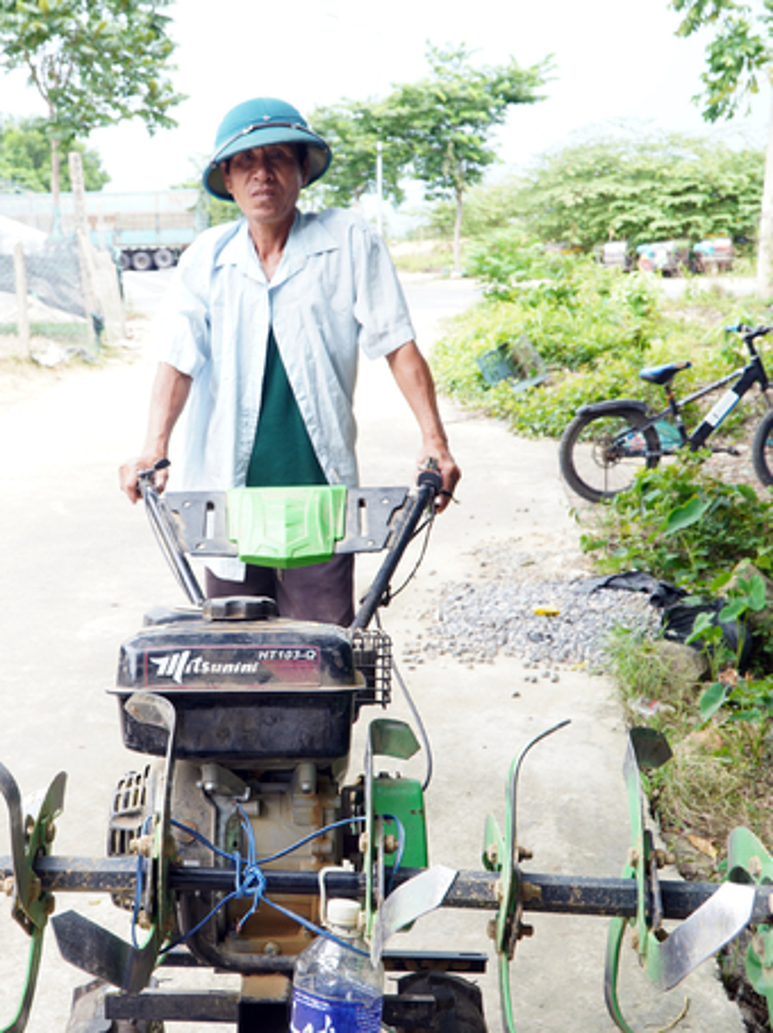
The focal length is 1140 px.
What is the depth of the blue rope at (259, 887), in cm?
172.1
